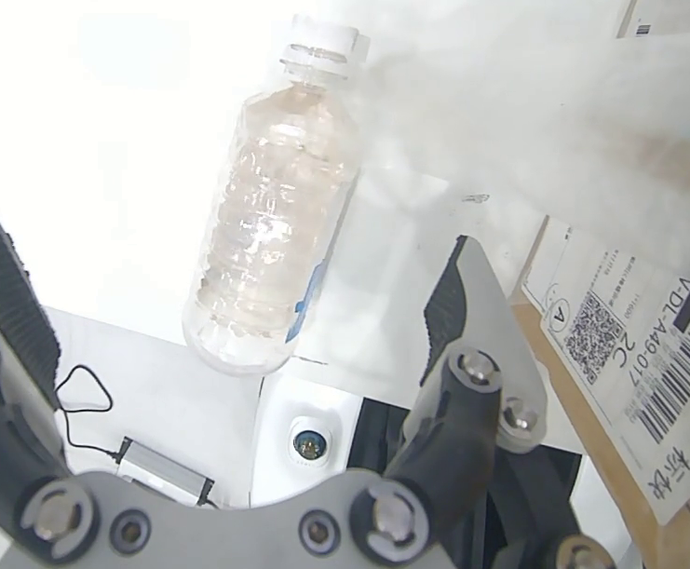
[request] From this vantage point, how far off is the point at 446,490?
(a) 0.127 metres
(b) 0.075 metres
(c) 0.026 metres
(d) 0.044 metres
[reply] b
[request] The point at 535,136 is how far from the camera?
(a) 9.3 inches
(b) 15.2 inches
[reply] a
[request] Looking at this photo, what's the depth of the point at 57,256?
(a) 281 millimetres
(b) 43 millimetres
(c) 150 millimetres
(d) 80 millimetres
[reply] a
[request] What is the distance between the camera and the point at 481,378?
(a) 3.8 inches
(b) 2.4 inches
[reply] a
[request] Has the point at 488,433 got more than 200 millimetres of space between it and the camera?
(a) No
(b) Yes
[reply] a
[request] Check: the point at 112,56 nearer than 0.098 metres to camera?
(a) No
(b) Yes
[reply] a
